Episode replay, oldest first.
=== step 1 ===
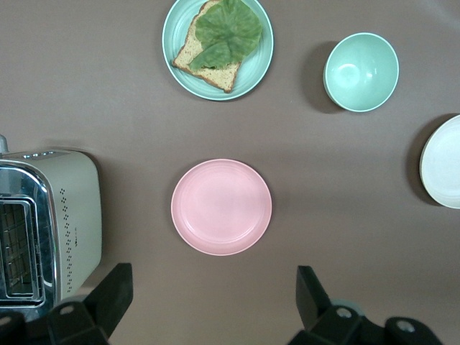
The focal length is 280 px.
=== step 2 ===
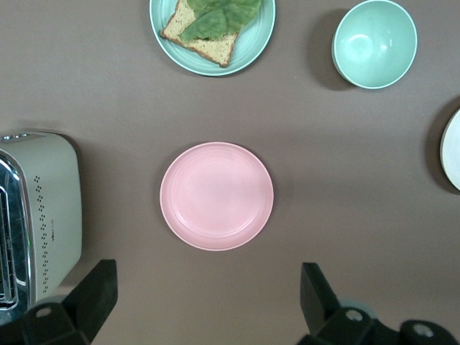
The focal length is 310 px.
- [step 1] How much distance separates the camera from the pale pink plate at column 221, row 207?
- approximately 56.9cm
